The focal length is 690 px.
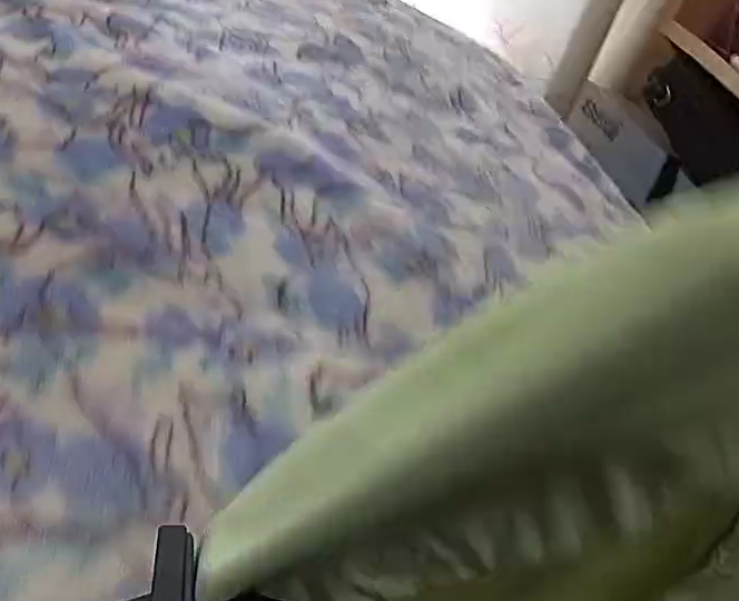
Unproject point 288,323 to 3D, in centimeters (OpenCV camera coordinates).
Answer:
(-4.6, 1.3, 39.0)

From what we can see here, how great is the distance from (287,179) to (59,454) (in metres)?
0.273

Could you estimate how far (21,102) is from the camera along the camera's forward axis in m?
0.396

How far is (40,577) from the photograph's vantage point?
22.1cm

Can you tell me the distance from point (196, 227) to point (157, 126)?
0.094m

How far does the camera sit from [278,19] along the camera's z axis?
72.4cm

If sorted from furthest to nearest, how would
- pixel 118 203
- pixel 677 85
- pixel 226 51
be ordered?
pixel 677 85 → pixel 226 51 → pixel 118 203

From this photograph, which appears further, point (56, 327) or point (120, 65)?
point (120, 65)

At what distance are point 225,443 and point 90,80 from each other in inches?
11.63

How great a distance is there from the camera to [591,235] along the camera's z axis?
686 mm

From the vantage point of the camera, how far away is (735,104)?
104.2 cm

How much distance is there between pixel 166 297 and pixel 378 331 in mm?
139

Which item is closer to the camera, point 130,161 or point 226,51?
point 130,161

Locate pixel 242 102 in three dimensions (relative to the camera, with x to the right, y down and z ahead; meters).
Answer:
(-0.094, -0.157, 0.519)

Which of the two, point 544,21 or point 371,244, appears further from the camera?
point 544,21

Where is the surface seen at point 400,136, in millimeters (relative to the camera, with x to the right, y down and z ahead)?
(33, -152, 628)

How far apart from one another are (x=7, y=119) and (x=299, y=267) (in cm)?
21.0

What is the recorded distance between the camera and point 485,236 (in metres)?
0.579

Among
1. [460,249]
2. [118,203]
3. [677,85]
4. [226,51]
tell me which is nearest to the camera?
[118,203]

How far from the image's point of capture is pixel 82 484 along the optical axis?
256 millimetres

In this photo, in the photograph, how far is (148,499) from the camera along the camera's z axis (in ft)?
0.877

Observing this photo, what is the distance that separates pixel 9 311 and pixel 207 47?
0.385 metres

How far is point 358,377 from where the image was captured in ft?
1.279
